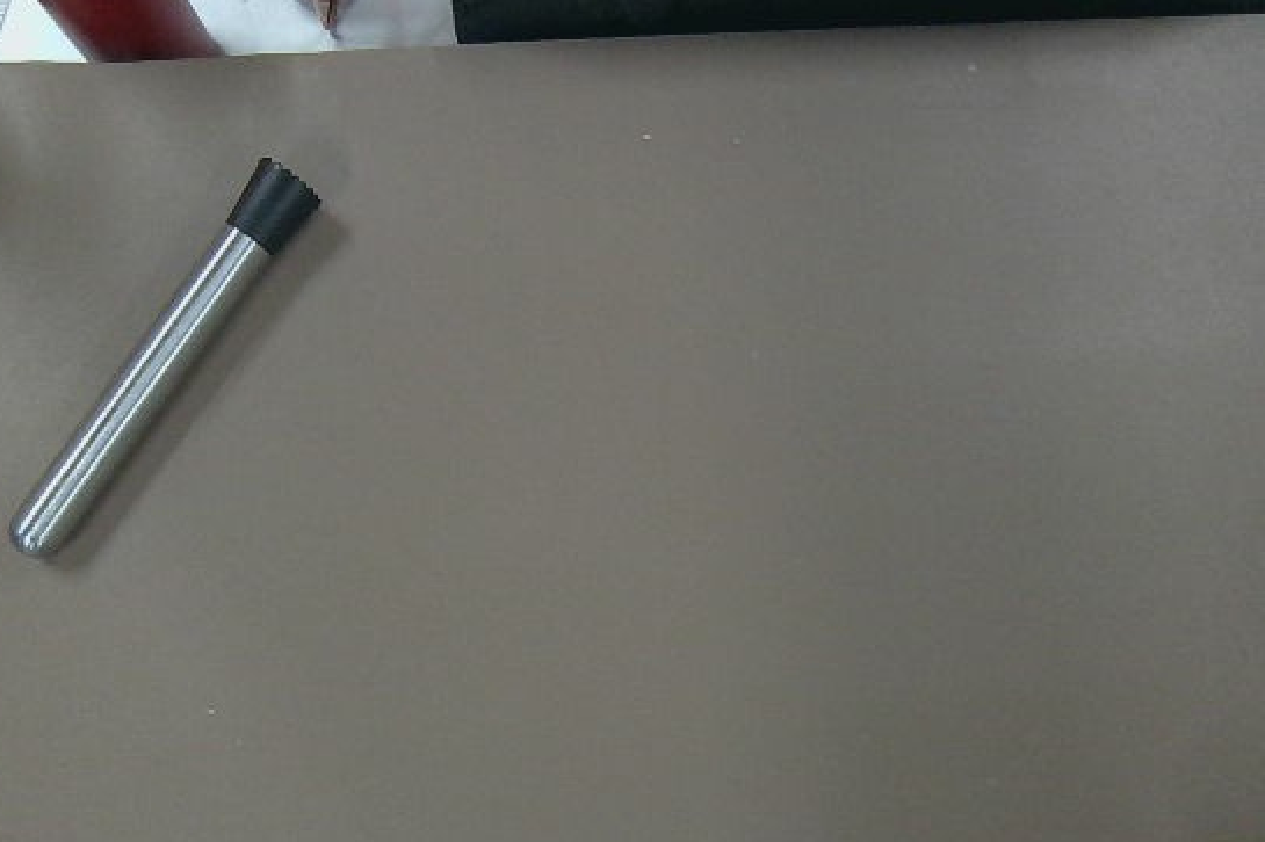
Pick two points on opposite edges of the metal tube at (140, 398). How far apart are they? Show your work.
Actual span ≈ 20.8 cm
Edges: (32, 556), (296, 174)
Span in the image = √((296 − 32)² + (556 − 174)²) = 464 px
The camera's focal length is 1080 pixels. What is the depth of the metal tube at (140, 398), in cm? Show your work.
Distance = focal length × actual span ÷ span in the image = 1080 × 20.8 ÷ 464 = 48.4 cm
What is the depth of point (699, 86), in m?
0.517
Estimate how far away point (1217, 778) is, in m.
0.470
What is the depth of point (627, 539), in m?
0.490
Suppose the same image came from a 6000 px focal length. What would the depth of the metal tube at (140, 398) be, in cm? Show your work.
Distance = focal length × actual span ÷ span in the image = 6000 × 20.8 ÷ 464 = 269.0 cm
